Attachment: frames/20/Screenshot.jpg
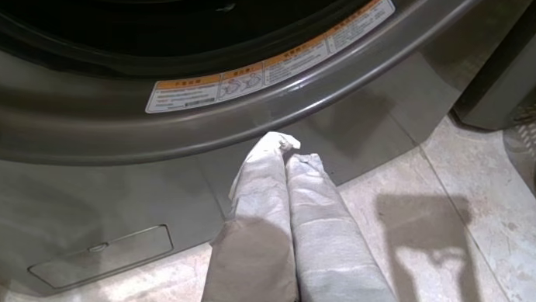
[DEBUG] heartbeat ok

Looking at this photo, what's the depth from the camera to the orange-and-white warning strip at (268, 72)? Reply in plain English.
It's 47.2cm away.

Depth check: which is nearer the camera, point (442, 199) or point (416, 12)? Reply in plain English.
Point (416, 12) is the nearer one.

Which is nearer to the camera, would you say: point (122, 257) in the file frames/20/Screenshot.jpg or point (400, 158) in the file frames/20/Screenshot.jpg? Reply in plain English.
Point (122, 257) in the file frames/20/Screenshot.jpg is closer.

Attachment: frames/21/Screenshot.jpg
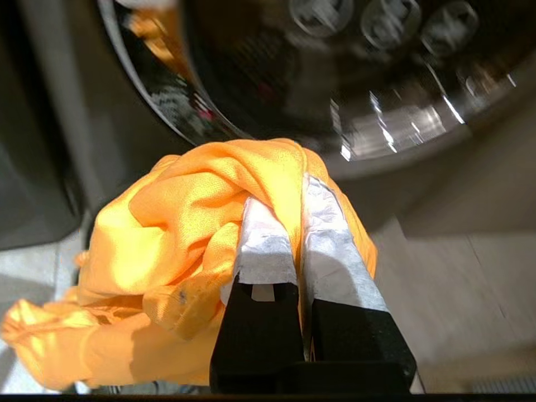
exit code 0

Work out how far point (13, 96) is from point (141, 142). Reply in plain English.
They're about 15.6cm apart.

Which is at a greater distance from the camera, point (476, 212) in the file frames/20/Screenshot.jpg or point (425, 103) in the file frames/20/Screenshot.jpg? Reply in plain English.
Point (476, 212) in the file frames/20/Screenshot.jpg.

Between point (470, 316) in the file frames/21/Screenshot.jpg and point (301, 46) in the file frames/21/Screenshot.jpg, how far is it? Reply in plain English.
Estimated: 79.3cm.

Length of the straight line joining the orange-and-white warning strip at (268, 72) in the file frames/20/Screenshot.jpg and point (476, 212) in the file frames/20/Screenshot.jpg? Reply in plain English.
About 47.2cm apart.

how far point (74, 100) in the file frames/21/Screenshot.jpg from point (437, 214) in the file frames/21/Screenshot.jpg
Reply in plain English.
I'd say 74.0cm.

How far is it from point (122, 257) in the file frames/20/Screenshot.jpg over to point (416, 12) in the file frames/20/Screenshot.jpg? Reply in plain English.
They're about 43.3cm apart.

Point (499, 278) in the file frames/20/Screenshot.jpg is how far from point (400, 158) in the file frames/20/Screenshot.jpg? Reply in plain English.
Straight line: 22.6cm.

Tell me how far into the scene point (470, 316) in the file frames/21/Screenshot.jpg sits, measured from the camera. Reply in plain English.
Depth: 86.9cm.

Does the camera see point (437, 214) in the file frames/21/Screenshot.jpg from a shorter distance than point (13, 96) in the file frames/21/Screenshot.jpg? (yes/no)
No

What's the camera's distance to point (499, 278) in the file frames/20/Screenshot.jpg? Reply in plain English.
Estimated at 73.6cm.

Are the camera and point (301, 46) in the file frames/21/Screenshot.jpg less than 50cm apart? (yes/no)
Yes

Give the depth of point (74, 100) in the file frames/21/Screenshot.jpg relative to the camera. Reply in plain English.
That's 40.2cm.

